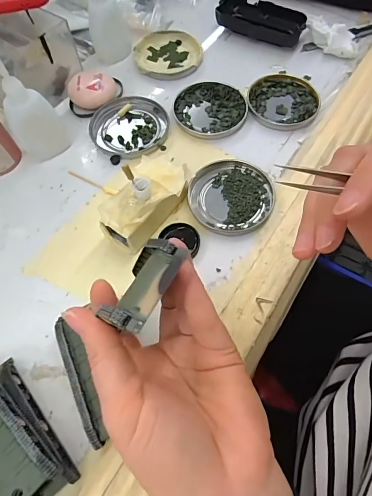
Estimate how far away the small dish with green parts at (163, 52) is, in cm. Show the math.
Endpoints: (133, 54), (203, 54)
Actual span ≈ 8.5 cm
Span in the image = 203 - 133 = 70 px
Focal length ≈ 360 px
Depth = focal length × actual span / span in the image = 360 × 8.5 / 70 = 43.7 cm
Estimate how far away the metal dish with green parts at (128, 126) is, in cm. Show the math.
Endpoints: (88, 128), (169, 128)
Actual span ≈ 8.5 cm
Span in the image = 169 - 88 = 81 px
Depth = focal length × actual span / span in the image = 360 × 8.5 / 81 = 37.8 cm
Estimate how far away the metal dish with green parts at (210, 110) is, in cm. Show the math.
Endpoints: (173, 109), (247, 109)
Actual span ≈ 8.1 cm
Span in the image = 247 - 173 = 74 px
Depth = focal length × actual span / span in the image = 360 × 8.1 / 74 = 39.4 cm
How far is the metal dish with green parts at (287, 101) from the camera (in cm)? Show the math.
Endpoints: (246, 100), (320, 100)
Actual span ≈ 8.1 cm
Span in the image = 320 - 246 = 74 px
Depth = focal length × actual span / span in the image = 360 × 8.1 / 74 = 39.4 cm
